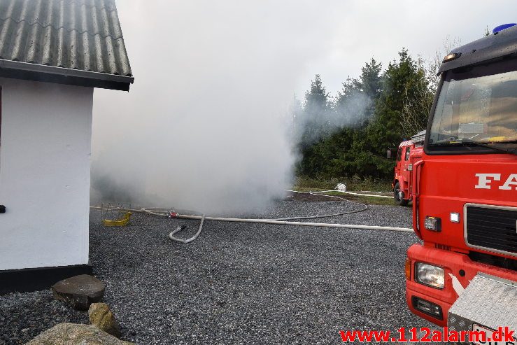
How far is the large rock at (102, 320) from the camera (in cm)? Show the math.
Endpoints: (88, 310), (119, 327)
Physical size ≈ 30.1 cm
Size in the image = √((119 − 88)² + (327 − 310)²) = 35 px
Focal length ≈ 350 px
Depth = focal length × physical size ÷ size in the image = 350 × 30.1 ÷ 35 = 301.0 cm
